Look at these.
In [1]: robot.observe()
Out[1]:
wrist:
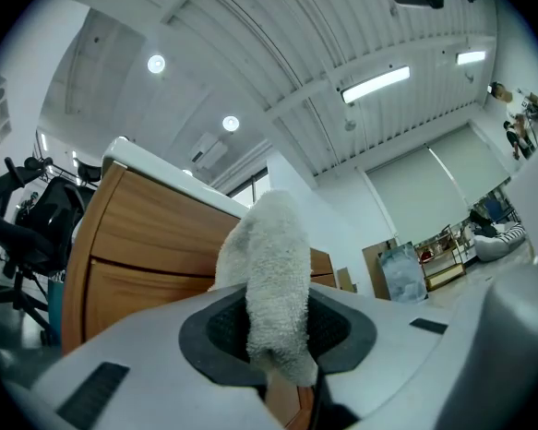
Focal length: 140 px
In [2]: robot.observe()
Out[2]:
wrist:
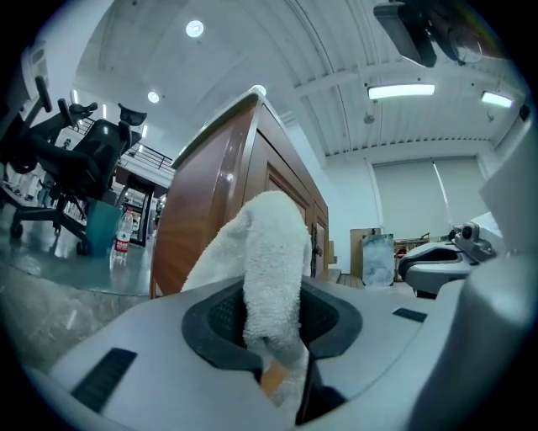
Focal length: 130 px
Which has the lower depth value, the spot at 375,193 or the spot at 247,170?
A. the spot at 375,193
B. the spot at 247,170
B.
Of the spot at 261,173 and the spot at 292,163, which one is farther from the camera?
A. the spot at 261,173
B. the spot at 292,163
B.
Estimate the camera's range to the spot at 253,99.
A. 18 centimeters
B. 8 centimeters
A.
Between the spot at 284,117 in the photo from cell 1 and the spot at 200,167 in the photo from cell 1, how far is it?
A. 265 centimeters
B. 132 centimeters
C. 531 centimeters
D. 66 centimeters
C.
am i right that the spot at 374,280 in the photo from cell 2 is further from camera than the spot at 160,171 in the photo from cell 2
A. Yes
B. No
B.
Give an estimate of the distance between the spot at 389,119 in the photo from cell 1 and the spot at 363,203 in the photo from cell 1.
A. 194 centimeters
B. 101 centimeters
A.
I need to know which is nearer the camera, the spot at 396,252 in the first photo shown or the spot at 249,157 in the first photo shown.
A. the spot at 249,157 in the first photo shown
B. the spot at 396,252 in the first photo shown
B.
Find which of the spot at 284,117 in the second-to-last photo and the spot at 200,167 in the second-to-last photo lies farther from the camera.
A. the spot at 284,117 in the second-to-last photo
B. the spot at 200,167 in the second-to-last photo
B.
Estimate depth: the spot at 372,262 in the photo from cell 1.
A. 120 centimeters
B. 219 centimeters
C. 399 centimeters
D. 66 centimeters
B.
